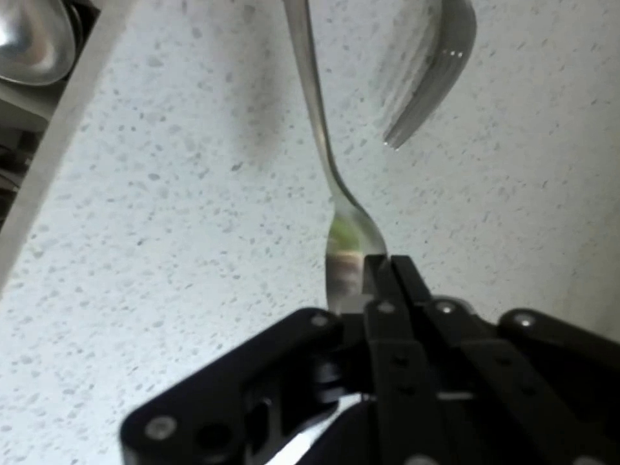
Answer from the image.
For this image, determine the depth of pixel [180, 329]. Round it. 20 cm
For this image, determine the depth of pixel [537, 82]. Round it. 26 cm
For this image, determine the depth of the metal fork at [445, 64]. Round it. 20 cm
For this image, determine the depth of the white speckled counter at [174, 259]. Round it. 18 cm
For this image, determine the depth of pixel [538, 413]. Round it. 8 cm
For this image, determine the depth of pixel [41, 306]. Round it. 16 cm
